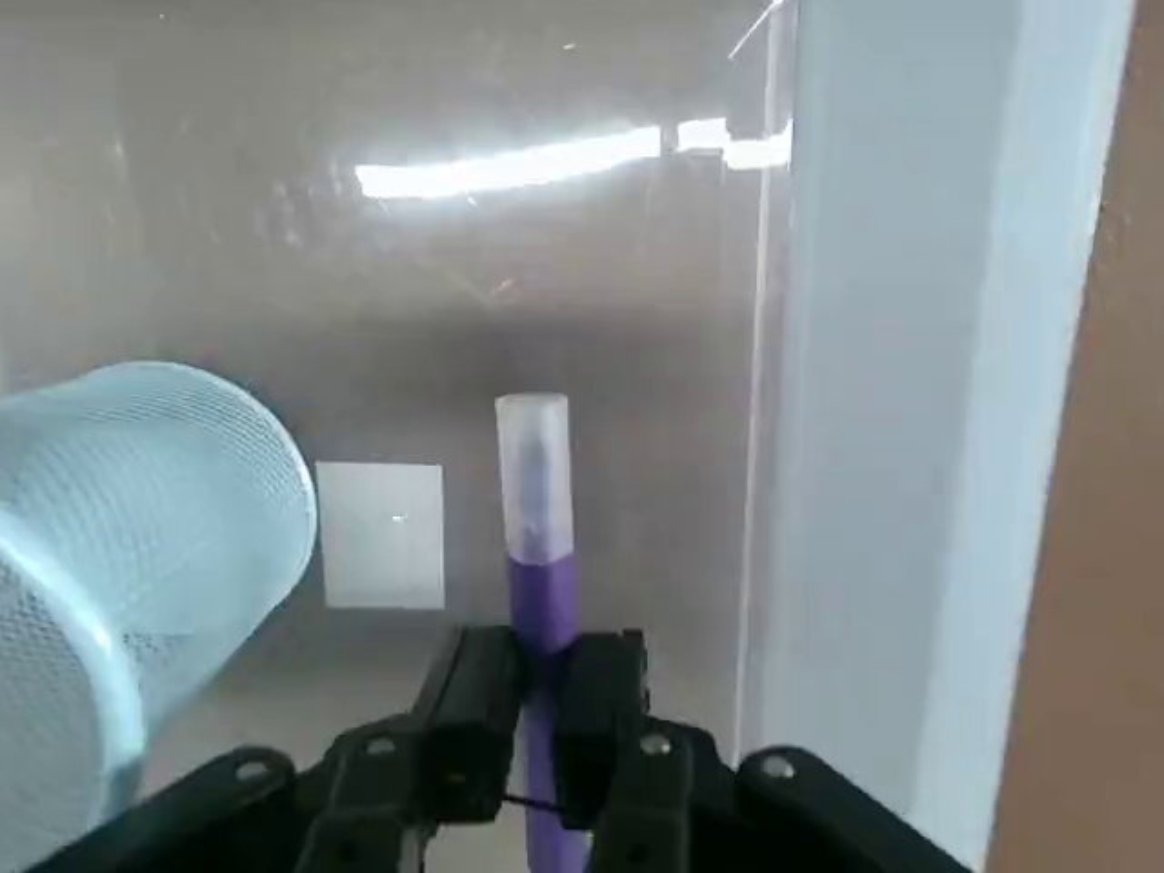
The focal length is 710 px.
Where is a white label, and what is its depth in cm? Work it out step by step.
Position in the image: (379, 531)
Edges: (321, 536), (442, 536)
Size in pixels = 442 − 321 = 121 px
Real size ≈ 3.5 cm
Distance = focal length × real size / size in pixels = 710 × 3.5 / 121 = 20.5 cm
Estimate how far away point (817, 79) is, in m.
0.18
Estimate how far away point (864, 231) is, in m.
0.19
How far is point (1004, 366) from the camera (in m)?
0.20
